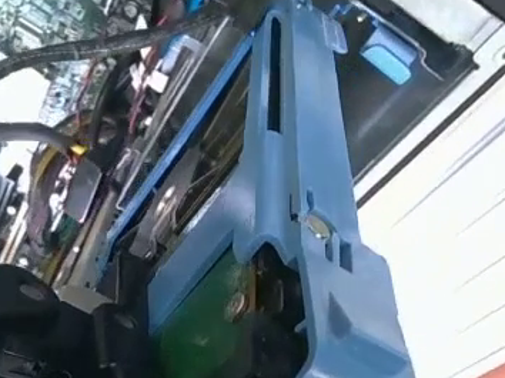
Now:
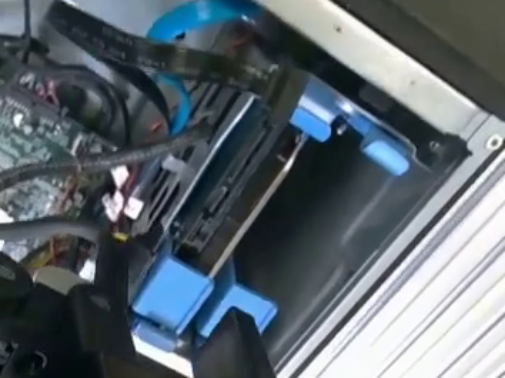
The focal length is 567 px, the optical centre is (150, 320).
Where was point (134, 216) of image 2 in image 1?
[160, 90]
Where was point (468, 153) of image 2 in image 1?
[475, 65]
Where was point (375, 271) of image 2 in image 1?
[366, 183]
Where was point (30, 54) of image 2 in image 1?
out of view
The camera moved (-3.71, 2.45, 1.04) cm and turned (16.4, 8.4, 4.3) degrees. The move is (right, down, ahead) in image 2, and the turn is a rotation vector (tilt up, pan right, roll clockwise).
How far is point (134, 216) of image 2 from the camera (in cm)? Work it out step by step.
Same point in image 1: (160, 90)
Lens distortion: small
Without the rotation = (160, 90) rotated by (-16.4, -8.4, -4.3) degrees = (68, 265)
Disparity in x = 68 - 134 = -66 px
Pixels from centre = 68 - 150 = -82 px
Depth = (focal length × move right - pixels from centre × move ahead) / disparity = (567 × (-3.71) - (-82) × 1.04) / (-66) = (-2103.57 - (-85.28)) / (-66) = -2018.29 / (-66) = 30.6 cm
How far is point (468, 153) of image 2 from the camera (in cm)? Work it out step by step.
Same point in image 1: (475, 65)
Lens distortion: small
Without the rotation = (475, 65) rotated by (-16.4, -8.4, -4.3) degrees = (340, 235)
Disparity in x = 340 - 468 = -128 px
Pixels from centre = 340 - 150 = 190 px
Depth = (focal length × move right - pixels from centre × move ahead) / disparity = (567 × (-3.71) - 190 × 1.04) / (-128) = (-2103.57 - 197.6) / (-128) = -2301.17 / (-128) = 18.0 cm
